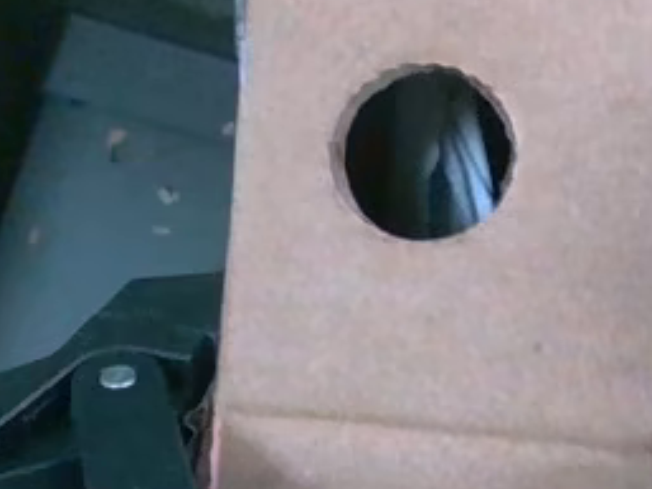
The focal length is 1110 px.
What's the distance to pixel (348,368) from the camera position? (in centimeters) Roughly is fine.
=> 12 centimeters
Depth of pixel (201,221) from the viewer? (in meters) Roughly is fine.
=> 0.53 meters
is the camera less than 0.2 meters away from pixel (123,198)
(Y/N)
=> N
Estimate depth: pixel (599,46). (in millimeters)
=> 114 millimeters
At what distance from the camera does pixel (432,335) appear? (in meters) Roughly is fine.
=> 0.12 meters
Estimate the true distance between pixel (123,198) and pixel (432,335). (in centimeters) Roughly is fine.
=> 43 centimeters
